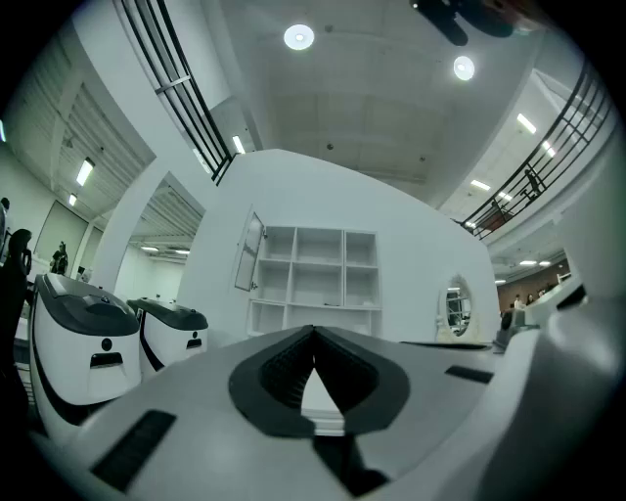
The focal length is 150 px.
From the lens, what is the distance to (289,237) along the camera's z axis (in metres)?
1.41

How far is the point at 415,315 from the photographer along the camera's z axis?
44.62 inches

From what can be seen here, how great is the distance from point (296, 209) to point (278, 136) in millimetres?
3947

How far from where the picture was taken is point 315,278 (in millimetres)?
1313

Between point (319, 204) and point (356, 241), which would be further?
point (319, 204)

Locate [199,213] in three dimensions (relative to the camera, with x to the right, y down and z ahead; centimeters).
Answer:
(-170.8, -58.5, 188.8)

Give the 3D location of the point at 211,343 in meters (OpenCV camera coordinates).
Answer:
(-0.968, 0.890, 1.134)

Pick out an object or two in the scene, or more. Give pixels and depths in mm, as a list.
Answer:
- open-shelved hutch [314, 278]: 1313 mm
- narrow cabinet door [251, 253]: 1034 mm

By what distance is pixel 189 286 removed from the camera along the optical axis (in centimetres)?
137.9

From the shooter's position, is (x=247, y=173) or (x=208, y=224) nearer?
(x=208, y=224)

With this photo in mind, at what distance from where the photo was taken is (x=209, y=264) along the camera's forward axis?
4.781 ft

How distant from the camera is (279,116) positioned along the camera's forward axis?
10.789ft

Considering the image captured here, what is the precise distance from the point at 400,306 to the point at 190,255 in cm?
238.1

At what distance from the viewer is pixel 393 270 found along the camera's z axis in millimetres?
1313

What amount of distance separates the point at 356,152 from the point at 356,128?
74.5cm

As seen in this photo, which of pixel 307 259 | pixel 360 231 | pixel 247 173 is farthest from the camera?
pixel 247 173

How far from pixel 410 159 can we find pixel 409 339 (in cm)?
525.8

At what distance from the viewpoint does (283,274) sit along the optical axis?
4.369 ft
